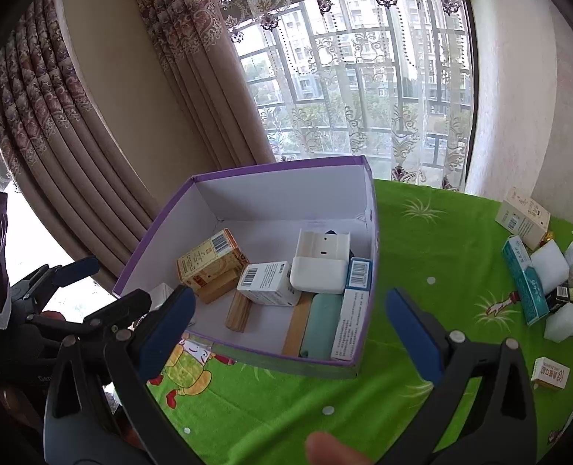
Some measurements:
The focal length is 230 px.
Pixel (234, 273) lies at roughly 0.317 m from the camera.
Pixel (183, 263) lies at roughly 0.316 m from the camera.
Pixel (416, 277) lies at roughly 0.255 m from the camera.
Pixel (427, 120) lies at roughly 0.541 m from the camera.
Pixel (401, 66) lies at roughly 0.453 m from the camera.
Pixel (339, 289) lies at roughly 0.229 m from the camera.
